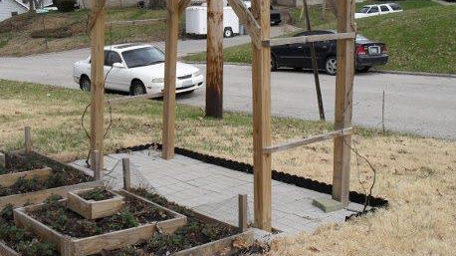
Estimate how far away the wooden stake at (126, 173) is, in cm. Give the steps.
Opposite edges: (125, 156), (127, 190)
Physical size ≈ 34.0 cm
Apparent size = √((127 - 125)² + (190 - 156)²) = 34 px
Focal length ≈ 670 px
Depth = focal length · physical size / apparent size = 670 · 34.0 / 34 = 670.0 cm
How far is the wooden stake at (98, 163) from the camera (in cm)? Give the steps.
Opposite edges: (97, 150), (97, 180)
Physical size ≈ 32.8 cm
Apparent size = 180 - 150 = 30 px
Depth = focal length · physical size / apparent size = 670 · 32.8 / 30 = 732.5 cm
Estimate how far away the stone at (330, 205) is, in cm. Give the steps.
Opposite edges: (313, 205), (342, 203)
Physical size ≈ 29.2 cm
Apparent size = √((342 - 313)² + (205 - 203)²) = 29 px
Depth = focal length · physical size / apparent size = 670 · 29.2 / 29 = 674.6 cm
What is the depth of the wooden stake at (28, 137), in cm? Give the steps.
Opposite edges: (27, 126), (28, 152)
Physical size ≈ 33.6 cm
Apparent size = √((28 - 27)² + (152 - 126)²) = 26 px
Depth = focal length · physical size / apparent size = 670 · 33.6 / 26 = 865.8 cm
